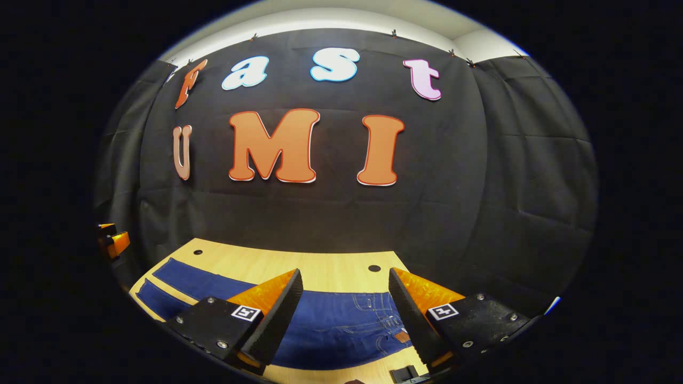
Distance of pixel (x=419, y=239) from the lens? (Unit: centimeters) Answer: 74.7 centimeters
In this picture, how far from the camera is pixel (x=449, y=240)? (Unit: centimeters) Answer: 72.3 centimeters
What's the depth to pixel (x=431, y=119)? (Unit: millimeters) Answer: 586 millimeters
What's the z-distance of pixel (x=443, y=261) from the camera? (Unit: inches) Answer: 29.0 inches
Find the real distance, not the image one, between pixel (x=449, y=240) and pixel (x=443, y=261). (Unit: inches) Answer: 5.3 inches
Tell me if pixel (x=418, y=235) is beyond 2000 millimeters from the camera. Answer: No
